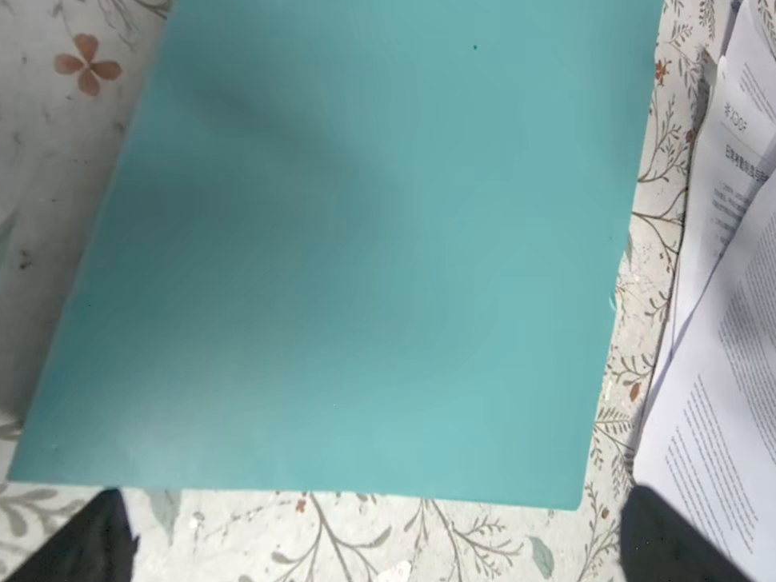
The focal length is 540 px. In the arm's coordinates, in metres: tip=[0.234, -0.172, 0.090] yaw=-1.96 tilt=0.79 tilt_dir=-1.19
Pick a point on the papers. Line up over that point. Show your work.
Papers: pixel (758, 329)
Going straight down, the gripper lands at: (227, 425)
Offset right in the image ≈ 0.405 m
Offset up in the image ≈ -0.014 m, after correcting for the viewing angle (in raw pixels, the point is above the landing spot)
Image right, in the arm's axes = (cos(yaw), sin(yaw)) = (cos(-1.96), sin(-1.96)) = (-0.379, -0.925)
Image up, in the arm's axes = (-sin(yaw), cos(yaw)) = (0.925, -0.379)
Move = offset right × image right + offset up × image up = 0.405 × (-0.379, -0.925) + (-0.014) × (0.925, -0.379) = (-0.166, -0.369) m
New position = tip + move = (0.234, -0.172) + (-0.166, -0.369) = (0.068, -0.541) m
Length of the move = √((-0.166)² + (-0.369)²) = 0.405 m
Already lined up (within 0.02 m)? 0.405 ≥ 0.02, so no
